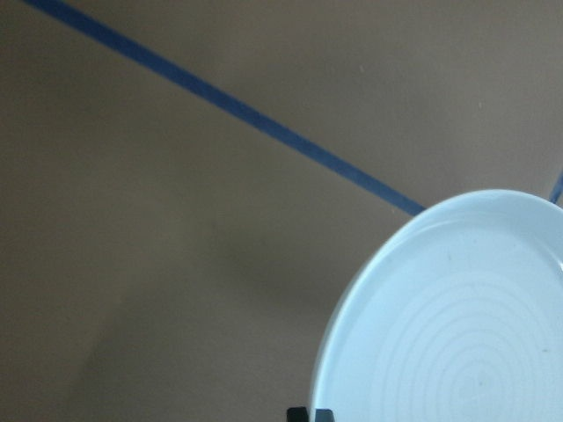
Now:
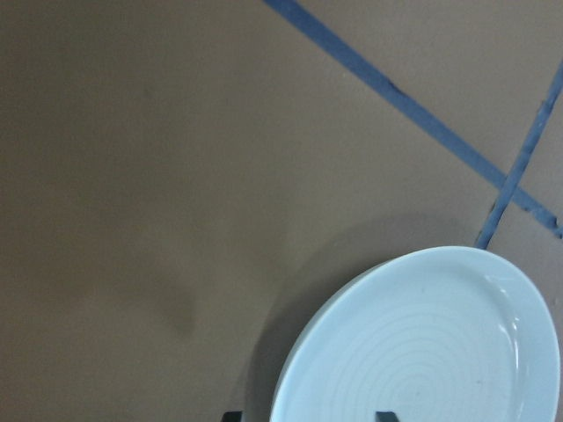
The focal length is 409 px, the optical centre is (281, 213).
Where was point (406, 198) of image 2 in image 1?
hidden
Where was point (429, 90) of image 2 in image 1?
hidden
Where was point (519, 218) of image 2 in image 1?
hidden
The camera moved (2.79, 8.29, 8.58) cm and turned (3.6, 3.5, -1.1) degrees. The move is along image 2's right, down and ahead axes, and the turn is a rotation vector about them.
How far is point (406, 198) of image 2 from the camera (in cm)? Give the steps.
Same point in image 1: hidden, so can't triangulate
Depth ≈ 22.5 cm
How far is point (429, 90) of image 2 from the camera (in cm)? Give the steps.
Same point in image 1: hidden, so can't triangulate
Depth ≈ 22.3 cm
